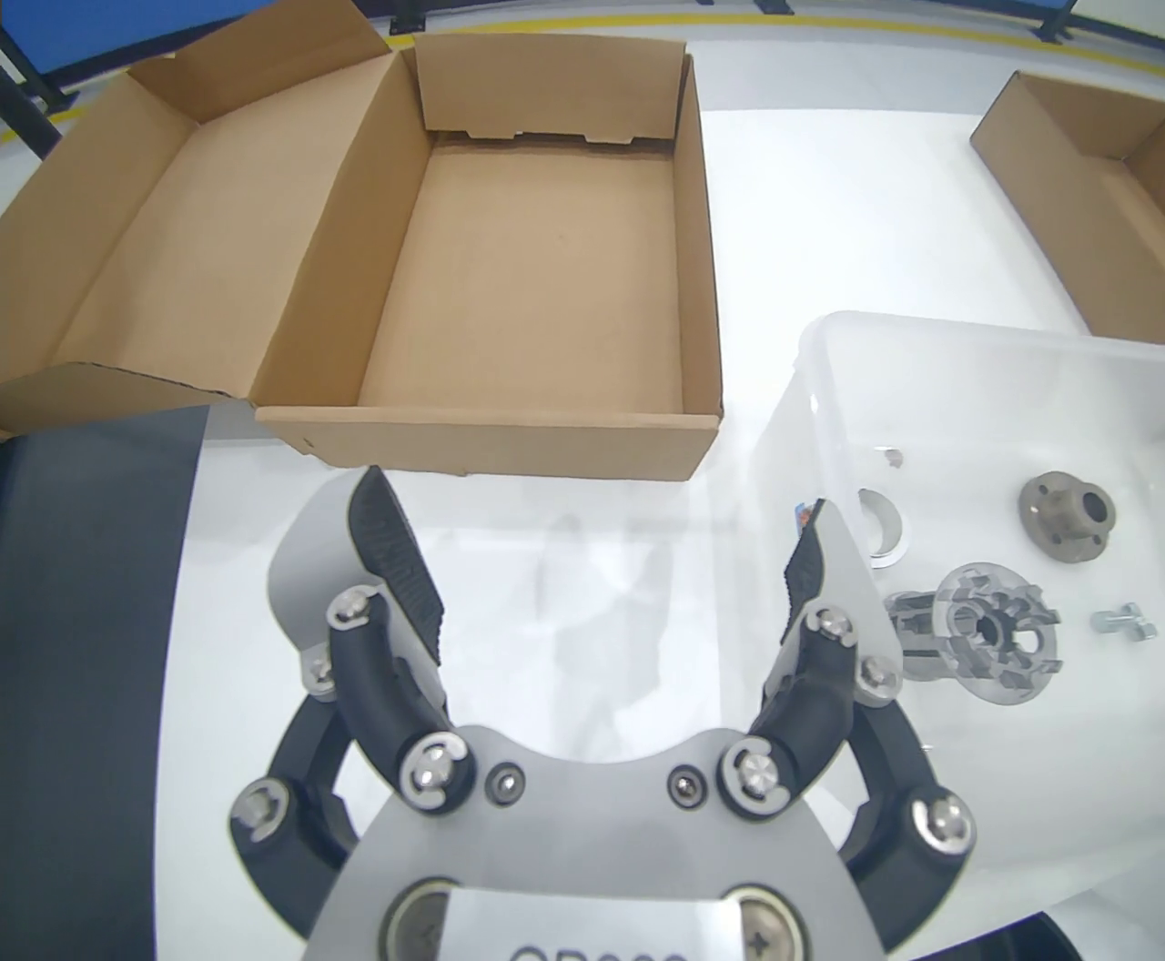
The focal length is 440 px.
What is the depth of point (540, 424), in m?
0.19
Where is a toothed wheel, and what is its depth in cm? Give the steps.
Pixel: (986, 633)
Edges: (958, 568), (1001, 704)
Apparent span = √((1001 − 958)² + (704 − 568)²) = 143 px
True span ≈ 5.7 cm
Depth = focal length × true span ÷ apparent span = 440 × 5.7 ÷ 143 = 17.5 cm
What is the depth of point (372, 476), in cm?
10.2
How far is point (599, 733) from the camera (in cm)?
20.7
